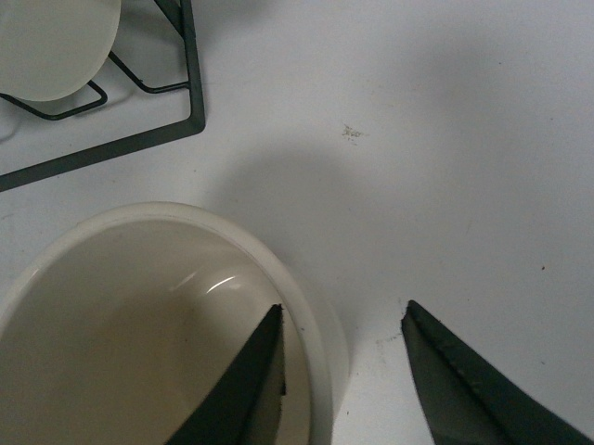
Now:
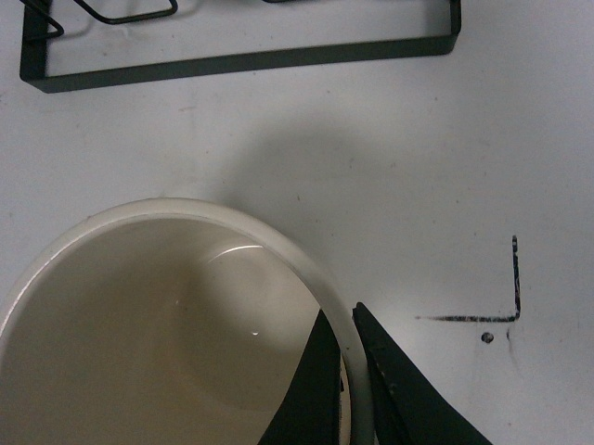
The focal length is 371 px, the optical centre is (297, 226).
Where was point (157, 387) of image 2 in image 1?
out of view
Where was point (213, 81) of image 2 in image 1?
[28, 188]
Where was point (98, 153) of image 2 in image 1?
out of view
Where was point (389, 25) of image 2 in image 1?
[158, 117]
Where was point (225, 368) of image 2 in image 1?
out of view
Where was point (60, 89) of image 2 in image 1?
out of view
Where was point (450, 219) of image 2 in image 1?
[217, 276]
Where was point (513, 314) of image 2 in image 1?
hidden
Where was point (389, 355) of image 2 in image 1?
on the gripper
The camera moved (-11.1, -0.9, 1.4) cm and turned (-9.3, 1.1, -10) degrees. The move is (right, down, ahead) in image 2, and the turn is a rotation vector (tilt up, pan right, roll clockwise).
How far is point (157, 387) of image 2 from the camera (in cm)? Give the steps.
Match in image 1: out of view, so can't triangulate
Depth ~ 13.7 cm
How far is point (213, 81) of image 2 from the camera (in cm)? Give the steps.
Match in image 1: (28, 188)
Lens distortion: small
Without the rotation = (28, 188) rotated by (9.3, -1.1, 10) degrees = (22, 75)
Shift in x = 22 - 213 = -191 px
Pixels from centre = 22 - 297 = -275 px
Depth = (focal length * move right - pixels from centre * move ahead) / shift = (371 * (-11.1) - (-275) * 1.4) / (-191) = (-4118.1 - (-385)) / (-191) = -3733.1 / (-191) = 19.5 cm
